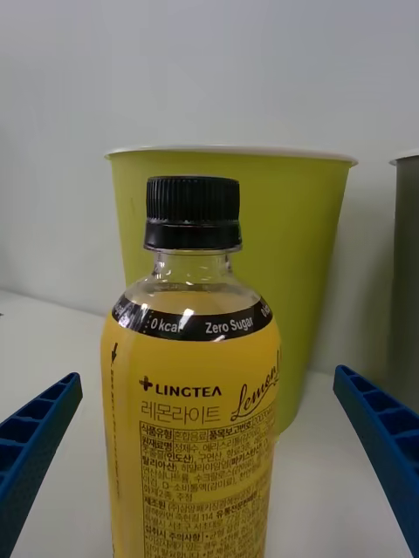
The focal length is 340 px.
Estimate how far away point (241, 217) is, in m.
0.213
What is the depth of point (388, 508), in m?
0.226
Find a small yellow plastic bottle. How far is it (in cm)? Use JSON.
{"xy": [191, 372], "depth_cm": 9.1}
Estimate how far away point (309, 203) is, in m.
0.224
